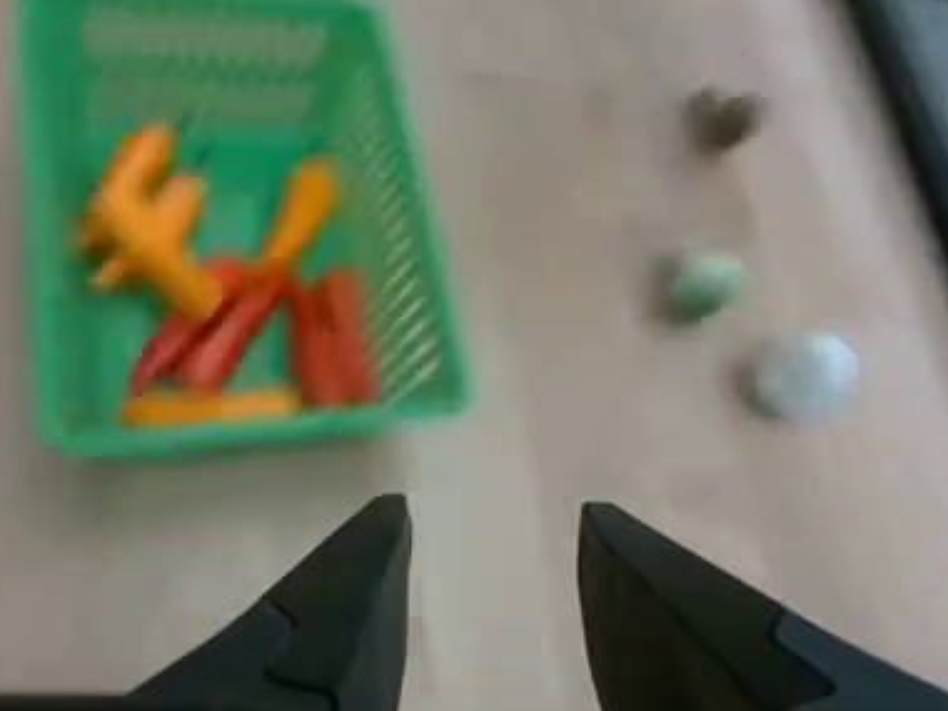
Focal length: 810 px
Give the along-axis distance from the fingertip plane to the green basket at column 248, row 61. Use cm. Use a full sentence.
Depth-wise, along the approach, the green basket at column 248, row 61 lies in front of the fingers by 20.4 centimeters.
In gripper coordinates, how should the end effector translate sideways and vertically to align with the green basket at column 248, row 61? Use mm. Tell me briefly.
Go 73 millimeters left and 64 millimeters up.
